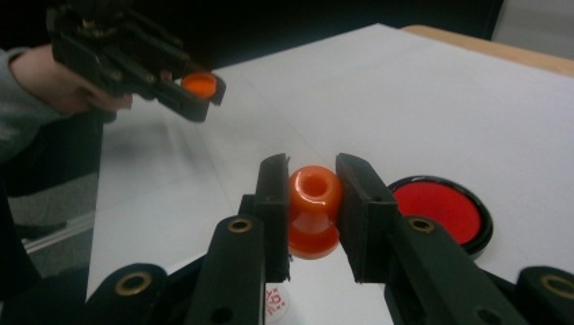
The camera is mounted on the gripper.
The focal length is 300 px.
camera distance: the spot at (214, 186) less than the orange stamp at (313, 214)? Nope
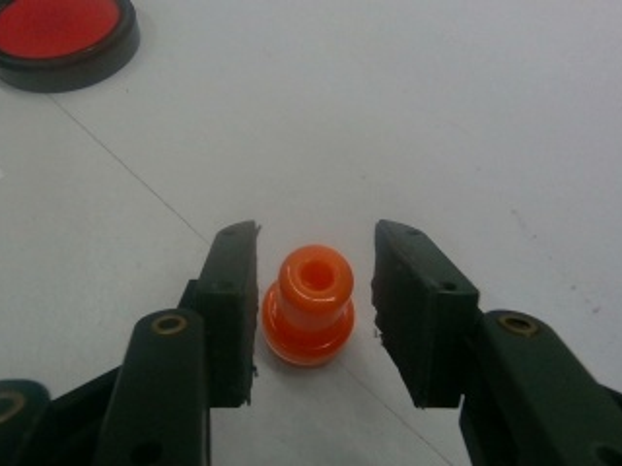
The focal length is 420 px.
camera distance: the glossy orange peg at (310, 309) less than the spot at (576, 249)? Yep
